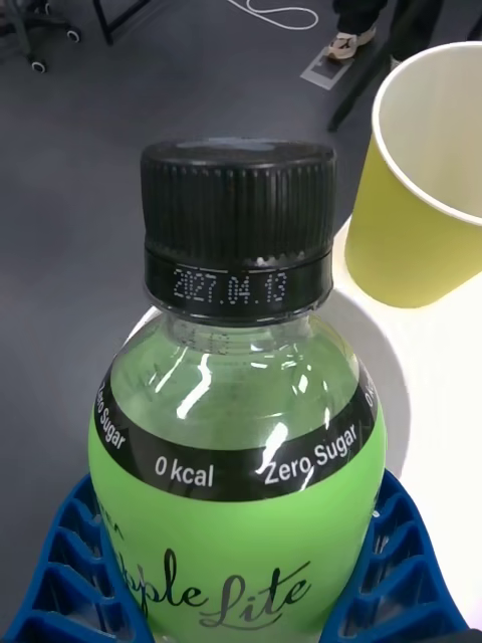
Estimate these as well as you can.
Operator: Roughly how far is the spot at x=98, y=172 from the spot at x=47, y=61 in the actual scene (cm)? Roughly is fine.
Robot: Around 73 cm
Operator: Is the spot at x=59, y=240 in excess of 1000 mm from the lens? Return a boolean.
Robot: True
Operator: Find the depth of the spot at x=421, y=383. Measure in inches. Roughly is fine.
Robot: Around 20 in
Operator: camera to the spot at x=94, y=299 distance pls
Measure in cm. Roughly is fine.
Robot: Around 139 cm
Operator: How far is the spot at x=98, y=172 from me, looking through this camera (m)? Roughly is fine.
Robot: Around 1.58 m
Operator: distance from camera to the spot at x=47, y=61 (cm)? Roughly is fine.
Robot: Around 181 cm
